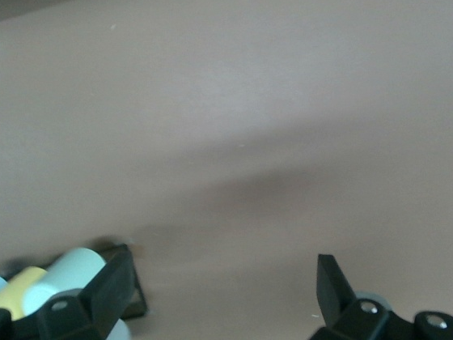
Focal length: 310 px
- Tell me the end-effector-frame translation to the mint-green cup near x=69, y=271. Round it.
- 23 centimetres to the left, then 14 centimetres down, then 24 centimetres forward.
